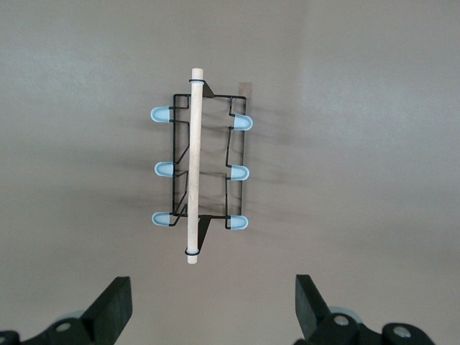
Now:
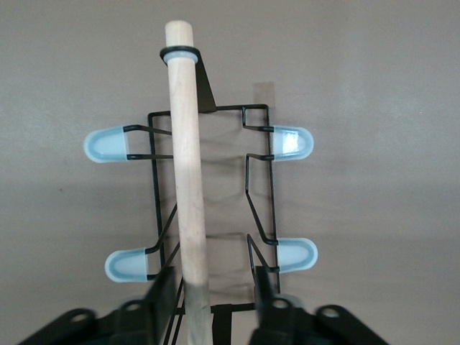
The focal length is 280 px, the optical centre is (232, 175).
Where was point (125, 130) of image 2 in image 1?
[169, 108]
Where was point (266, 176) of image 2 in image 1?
[240, 140]
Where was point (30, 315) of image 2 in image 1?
[92, 207]
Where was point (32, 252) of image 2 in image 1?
[96, 170]
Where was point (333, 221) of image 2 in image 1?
[278, 172]
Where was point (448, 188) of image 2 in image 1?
[350, 160]
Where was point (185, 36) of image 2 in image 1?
[200, 74]
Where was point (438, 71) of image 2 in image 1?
[353, 88]
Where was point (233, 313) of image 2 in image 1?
[211, 219]
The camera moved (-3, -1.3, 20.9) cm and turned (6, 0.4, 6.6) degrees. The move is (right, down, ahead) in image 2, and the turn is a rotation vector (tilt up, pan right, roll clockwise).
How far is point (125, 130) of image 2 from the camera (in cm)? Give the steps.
Same point in image 1: (169, 108)
Lens distortion: small
Without the rotation = (169, 108) rotated by (-6, -0.4, -6.6) degrees = (163, 146)
Parallax in x = 163 - 125 = 38 px
Pixels from centre = 163 - 232 = -69 px
Depth = (focal length * move right - pixels from centre * move ahead) / parallax = (280 * (-3) - (-69) * 20.9) / 38 = (-840 - (-1442.1)) / 38 = 602.1 / 38 = 15.8 cm
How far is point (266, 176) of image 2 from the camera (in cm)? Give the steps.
Same point in image 1: (240, 140)
Lens distortion: small
Without the rotation = (240, 140) rotated by (-6, -0.4, -6.6) degrees = (236, 169)
Parallax in x = 236 - 266 = -30 px
Pixels from centre = 236 - 232 = 4 px
Depth = (focal length * move right - pixels from centre * move ahead) / parallax = (280 * (-3) - 4 * 20.9) / (-30) = (-840 - 83.6) / (-30) = -923.6 / (-30) = 30.8 cm
